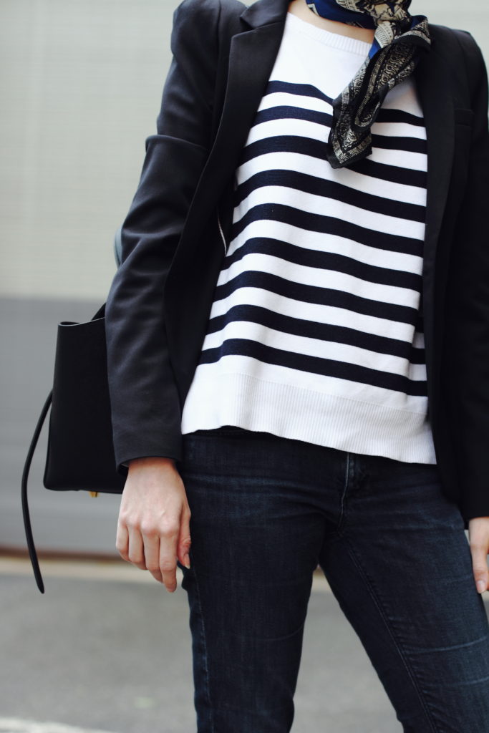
What's the camera depth reading for the spot at (393, 455) (meters)? Reply in plain English.
Answer:
The camera is 1.40 m from the spot at (393, 455).
distance from camera to the sweater ribbed hem (meters)? Reply in plain English.
Answer:
Roughly 1.37 m from the viewpoint.
The sweater ribbed hem at (307, 417) and the striped sweater at (321, 270): distance (meters)? Reply in plain English.
Answer:
Just about 0.18 m.
The striped sweater closer than 0.81 m to the lens? Return a boolean.
Answer:
False
